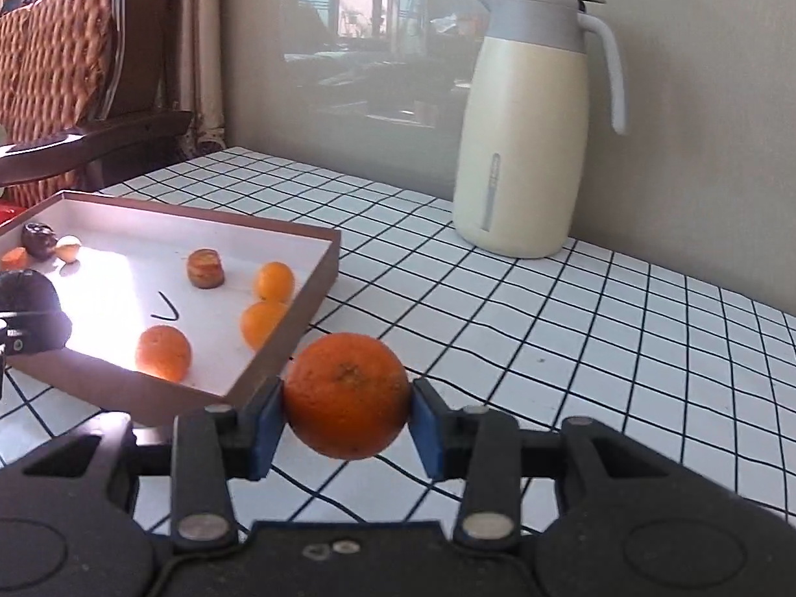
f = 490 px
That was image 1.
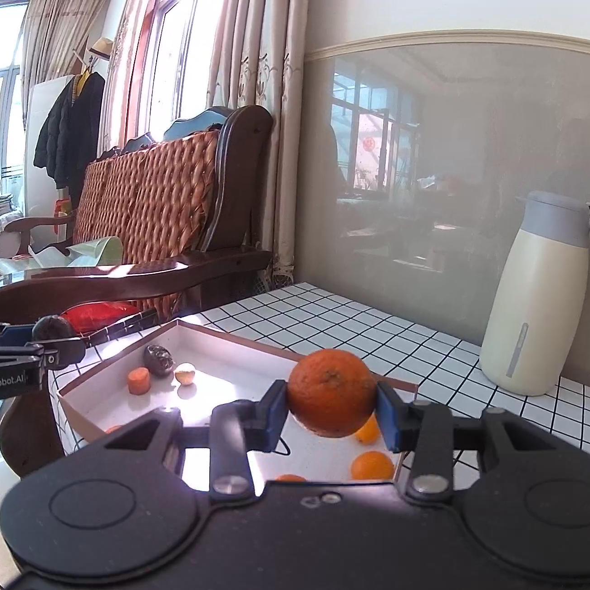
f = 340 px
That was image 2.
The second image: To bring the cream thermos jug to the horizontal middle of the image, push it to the left.
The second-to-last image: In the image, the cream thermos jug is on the right.
